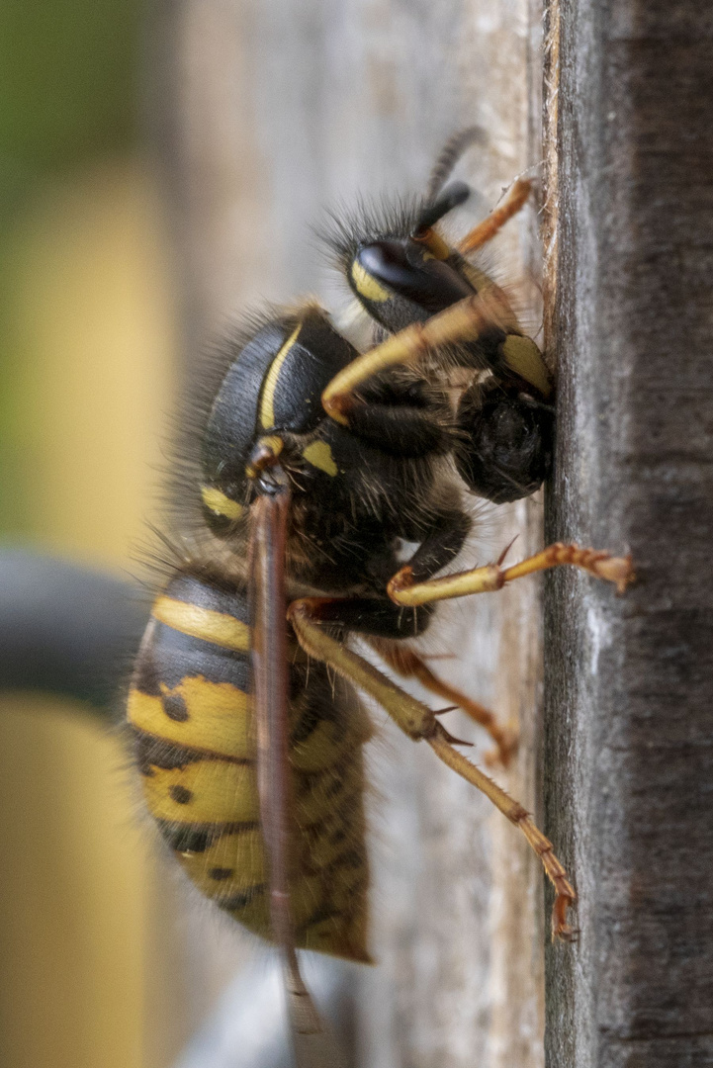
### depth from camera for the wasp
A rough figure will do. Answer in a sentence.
I'd estimate 3cm.

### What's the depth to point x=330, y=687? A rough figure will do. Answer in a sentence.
The depth is 3cm.

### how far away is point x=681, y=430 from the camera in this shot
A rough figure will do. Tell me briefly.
About 2cm from the camera.

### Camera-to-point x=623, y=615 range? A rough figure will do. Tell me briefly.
Maybe 2cm.

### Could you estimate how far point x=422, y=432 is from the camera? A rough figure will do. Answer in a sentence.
It's 3cm away.

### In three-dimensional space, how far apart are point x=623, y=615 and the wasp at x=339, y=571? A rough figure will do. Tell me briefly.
~1cm

